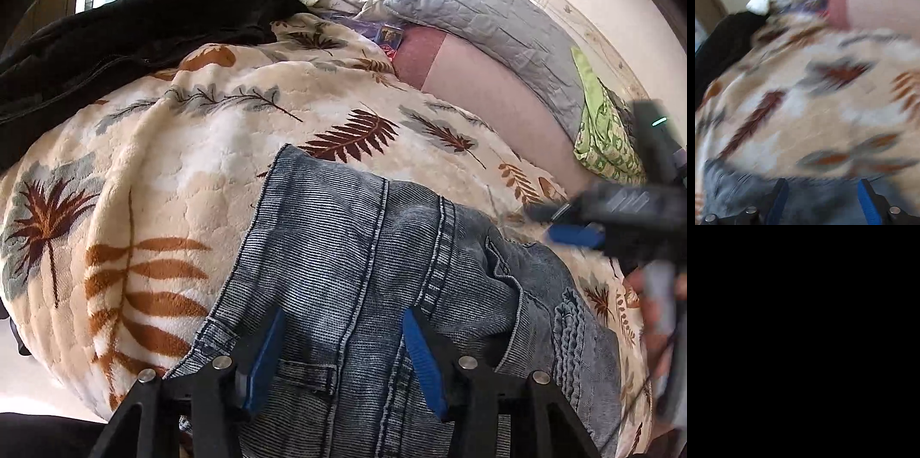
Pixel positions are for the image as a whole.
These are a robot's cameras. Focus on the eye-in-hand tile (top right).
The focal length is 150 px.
How far back from the lens is point column 822, row 74?
30.3 centimetres.

Depth of point column 814, row 63 from the viewer?
33.8 centimetres.

Point column 703, row 137 vs point column 857, row 121: how much deeper into the scene is the first?
8.7 centimetres.

Distance to point column 875, row 38 exceeds distance to point column 725, row 130 by how much?
6.4 centimetres.

Depth of point column 867, row 97 from the viewer?
23.6 centimetres.

dist point column 703, row 137 to point column 875, row 38?
52.3 centimetres.

